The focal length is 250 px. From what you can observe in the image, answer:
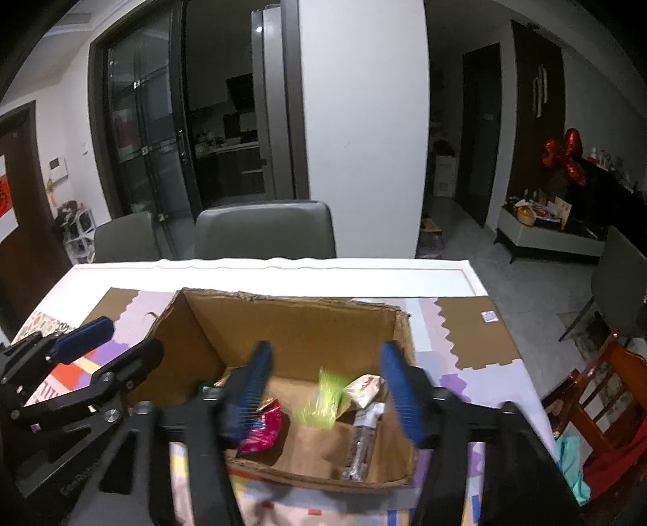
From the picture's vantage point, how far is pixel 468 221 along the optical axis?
244.9cm

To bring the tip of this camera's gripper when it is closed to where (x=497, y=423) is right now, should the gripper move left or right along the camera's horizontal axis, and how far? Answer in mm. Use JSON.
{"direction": "right", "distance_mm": 58}

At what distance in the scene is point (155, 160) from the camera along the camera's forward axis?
121.5 cm

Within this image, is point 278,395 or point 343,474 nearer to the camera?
point 343,474

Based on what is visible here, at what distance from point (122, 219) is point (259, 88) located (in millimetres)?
1039

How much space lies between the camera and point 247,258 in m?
0.60

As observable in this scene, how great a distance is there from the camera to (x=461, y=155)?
2.56 metres

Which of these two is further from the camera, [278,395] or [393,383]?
[278,395]

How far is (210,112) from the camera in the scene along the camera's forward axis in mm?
2741

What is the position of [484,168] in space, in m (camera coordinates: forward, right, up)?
(2.155, 1.733, 1.220)

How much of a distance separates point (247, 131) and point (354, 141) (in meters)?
2.69

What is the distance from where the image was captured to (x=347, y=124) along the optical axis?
100.5 cm

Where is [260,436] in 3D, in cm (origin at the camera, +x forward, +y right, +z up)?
(21.9, -7.1, -16.7)

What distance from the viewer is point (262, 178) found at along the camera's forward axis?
3.06 m

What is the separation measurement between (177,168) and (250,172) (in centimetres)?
187.6

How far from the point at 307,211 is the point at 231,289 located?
24.7 centimetres

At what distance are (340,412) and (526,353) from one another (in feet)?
4.73

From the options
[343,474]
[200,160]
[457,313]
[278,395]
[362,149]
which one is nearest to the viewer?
[343,474]

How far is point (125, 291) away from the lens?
499mm

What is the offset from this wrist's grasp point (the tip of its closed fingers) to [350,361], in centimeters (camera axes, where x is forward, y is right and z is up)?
(13.6, 2.4, -5.4)

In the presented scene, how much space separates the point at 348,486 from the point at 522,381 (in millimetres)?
333

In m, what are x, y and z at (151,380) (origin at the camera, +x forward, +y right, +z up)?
(0.184, -0.171, -0.099)

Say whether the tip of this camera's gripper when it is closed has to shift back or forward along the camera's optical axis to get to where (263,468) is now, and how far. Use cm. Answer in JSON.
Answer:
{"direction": "back", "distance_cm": 2.0}

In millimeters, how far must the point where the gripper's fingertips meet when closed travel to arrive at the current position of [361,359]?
146

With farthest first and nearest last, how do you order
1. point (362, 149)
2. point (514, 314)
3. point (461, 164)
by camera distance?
point (461, 164) > point (514, 314) > point (362, 149)

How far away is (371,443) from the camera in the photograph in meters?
0.22
